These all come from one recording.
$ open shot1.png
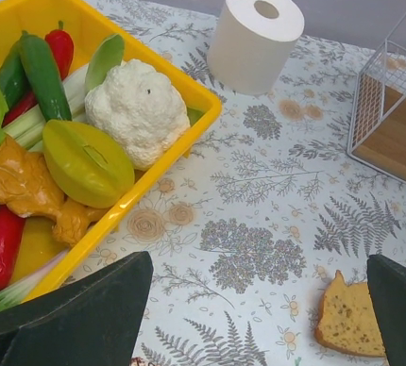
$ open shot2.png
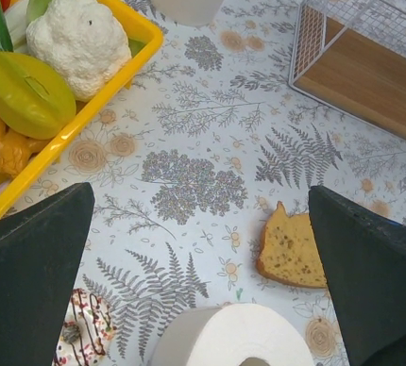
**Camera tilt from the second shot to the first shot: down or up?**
up

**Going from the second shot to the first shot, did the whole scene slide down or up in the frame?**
down

